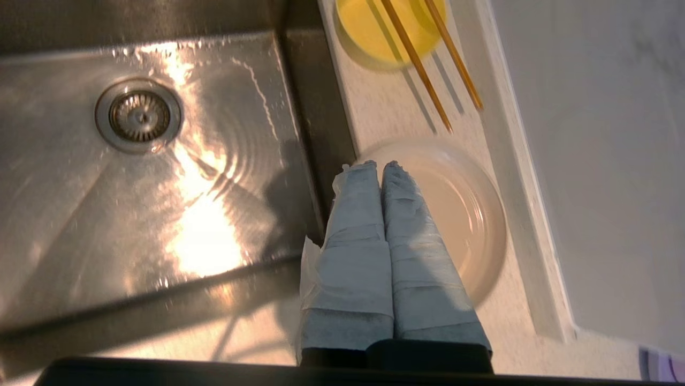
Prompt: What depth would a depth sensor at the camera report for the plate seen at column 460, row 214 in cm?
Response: 39.3

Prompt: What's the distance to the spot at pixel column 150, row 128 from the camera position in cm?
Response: 54.7

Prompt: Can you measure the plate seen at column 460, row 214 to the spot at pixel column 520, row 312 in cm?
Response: 14.0

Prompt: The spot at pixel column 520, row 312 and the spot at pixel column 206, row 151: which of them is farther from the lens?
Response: spot at pixel column 206, row 151

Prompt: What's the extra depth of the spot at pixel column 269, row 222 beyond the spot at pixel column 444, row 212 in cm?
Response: 17.5

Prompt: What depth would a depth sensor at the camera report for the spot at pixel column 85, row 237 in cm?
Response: 50.8

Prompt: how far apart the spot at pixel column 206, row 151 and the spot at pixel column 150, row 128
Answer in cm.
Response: 9.2

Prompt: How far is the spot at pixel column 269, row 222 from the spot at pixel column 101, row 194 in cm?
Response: 25.5

